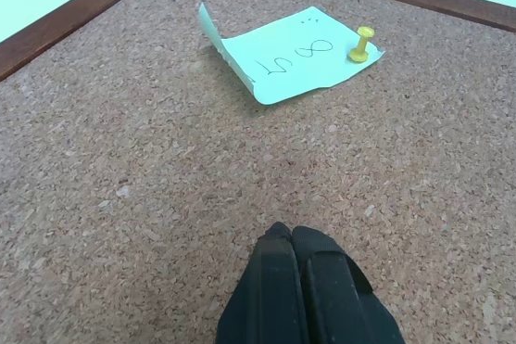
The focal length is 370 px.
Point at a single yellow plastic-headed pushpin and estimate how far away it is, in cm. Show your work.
Position in the image: (363, 45)
Opposite edges: (355, 62), (368, 27)
Span in the image = sqrt((368 - 355)^2 + (62 - 27)^2) = 37 px
Actual span: about 1.4 cm
Distance = focal length * actual span / span in the image = 370 * 1.4 / 37 = 14.0 cm
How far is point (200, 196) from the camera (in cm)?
11.4
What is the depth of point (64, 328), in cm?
9.1
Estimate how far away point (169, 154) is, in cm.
12.3
